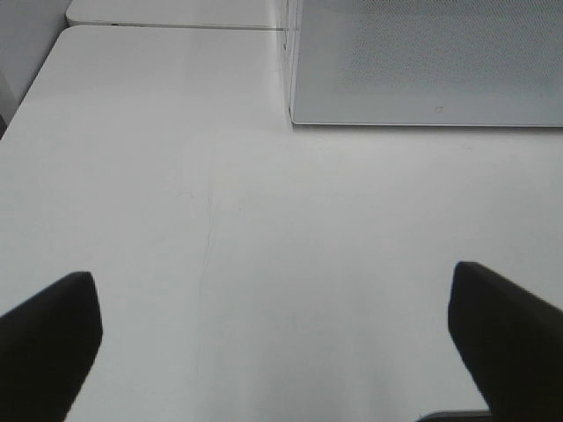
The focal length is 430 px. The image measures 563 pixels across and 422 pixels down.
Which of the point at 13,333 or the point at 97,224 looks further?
the point at 97,224

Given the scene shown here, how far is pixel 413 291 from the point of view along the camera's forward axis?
0.401 meters

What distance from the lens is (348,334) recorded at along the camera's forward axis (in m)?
0.373

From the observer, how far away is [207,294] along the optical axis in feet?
1.293

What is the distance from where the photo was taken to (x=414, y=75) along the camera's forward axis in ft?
1.587

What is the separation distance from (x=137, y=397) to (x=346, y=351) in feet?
0.553

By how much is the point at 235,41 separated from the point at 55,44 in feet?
0.879

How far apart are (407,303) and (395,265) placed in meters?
0.040

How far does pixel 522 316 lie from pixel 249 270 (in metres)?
0.333

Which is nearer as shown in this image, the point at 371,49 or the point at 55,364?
the point at 55,364

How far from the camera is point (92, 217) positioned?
0.448 meters

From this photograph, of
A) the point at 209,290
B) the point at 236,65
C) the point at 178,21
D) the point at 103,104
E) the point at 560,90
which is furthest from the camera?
the point at 178,21

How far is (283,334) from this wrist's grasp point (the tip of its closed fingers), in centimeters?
26.6

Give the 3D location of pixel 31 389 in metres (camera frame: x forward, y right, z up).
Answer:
(0.090, -0.051, -0.041)

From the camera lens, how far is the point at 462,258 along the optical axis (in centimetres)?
42.4

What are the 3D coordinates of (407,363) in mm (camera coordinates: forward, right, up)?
(359, 105, -141)

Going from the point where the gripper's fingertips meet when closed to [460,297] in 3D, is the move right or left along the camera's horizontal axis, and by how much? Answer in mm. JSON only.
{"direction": "right", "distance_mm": 48}

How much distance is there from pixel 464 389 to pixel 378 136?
295mm

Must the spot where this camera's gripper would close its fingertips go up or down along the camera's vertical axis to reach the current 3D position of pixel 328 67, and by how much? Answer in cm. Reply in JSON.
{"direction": "up", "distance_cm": 16.6}

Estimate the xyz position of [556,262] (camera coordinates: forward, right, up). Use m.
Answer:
(0.423, 0.267, -0.068)

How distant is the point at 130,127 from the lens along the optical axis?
0.539 meters

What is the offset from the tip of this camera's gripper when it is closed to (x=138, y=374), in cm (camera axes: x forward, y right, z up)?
(22.6, -11.2, -11.4)

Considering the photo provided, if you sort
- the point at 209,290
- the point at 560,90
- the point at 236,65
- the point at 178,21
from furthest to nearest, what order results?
1. the point at 178,21
2. the point at 236,65
3. the point at 560,90
4. the point at 209,290

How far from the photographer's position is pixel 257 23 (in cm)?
70.8

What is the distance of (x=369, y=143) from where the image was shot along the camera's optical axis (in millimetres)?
528

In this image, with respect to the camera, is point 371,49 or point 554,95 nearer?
point 371,49

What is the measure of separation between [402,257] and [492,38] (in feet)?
0.804
